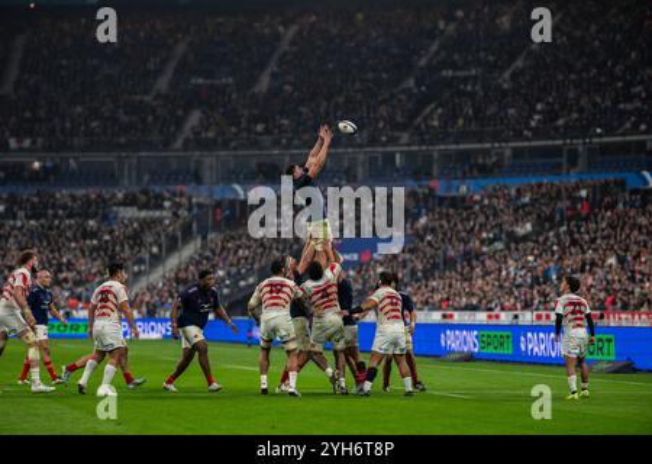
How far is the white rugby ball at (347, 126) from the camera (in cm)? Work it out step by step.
Edge pixels: (337, 127), (357, 127)
Physical span ≈ 38.2 cm
Span in pixels = 357 - 337 = 20 px
Focal length ≈ 1210 px
Distance from the camera = focal length * physical span / span in pixels = 1210 * 38.2 / 20 = 2311.1 cm
